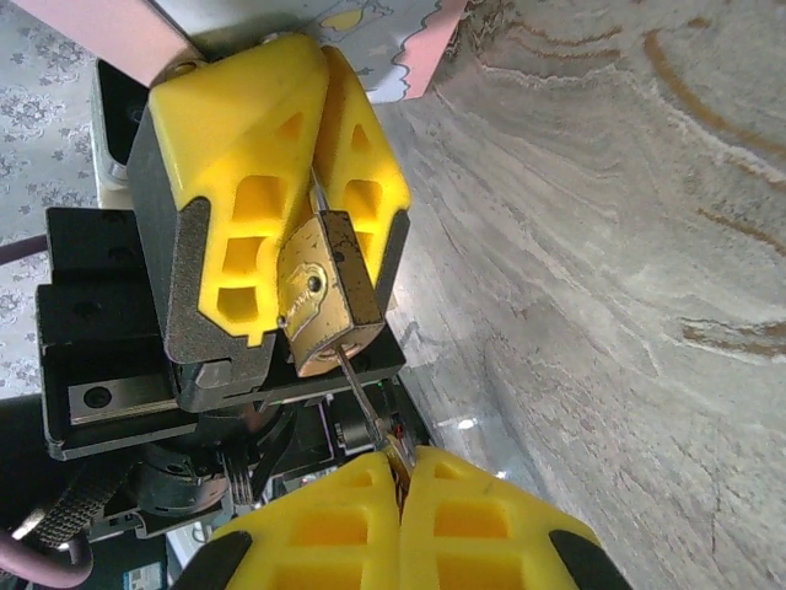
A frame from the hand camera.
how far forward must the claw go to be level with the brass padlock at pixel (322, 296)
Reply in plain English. Depth-wise, along the approach, the brass padlock at pixel (322, 296) lies in front of the fingers by 0.017 m.
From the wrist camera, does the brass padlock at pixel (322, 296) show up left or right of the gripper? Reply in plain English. Measured against the claw, the brass padlock at pixel (322, 296) lies left.
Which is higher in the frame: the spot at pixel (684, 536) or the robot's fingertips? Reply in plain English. The robot's fingertips are higher in the frame.
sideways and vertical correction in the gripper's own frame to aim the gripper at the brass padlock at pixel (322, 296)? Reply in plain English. Aligning the claw with the brass padlock at pixel (322, 296) in the gripper's frame takes 0.015 m to the left and 0.031 m up.
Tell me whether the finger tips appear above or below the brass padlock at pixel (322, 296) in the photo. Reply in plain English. In the photo, the finger tips are below the brass padlock at pixel (322, 296).
